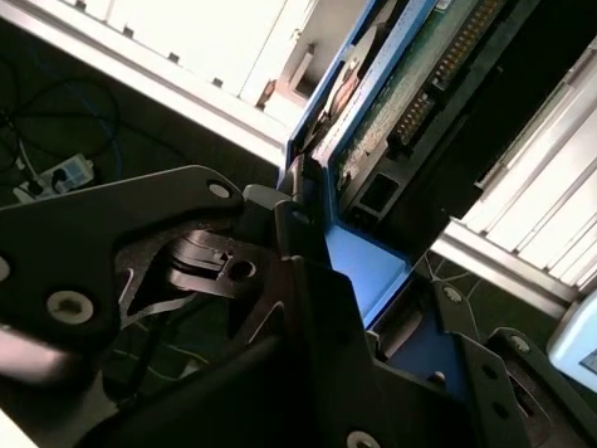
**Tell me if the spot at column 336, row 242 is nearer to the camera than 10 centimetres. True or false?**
False

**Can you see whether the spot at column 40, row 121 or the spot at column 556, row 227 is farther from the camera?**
spot at column 40, row 121

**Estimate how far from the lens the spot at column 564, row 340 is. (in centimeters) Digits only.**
48.3

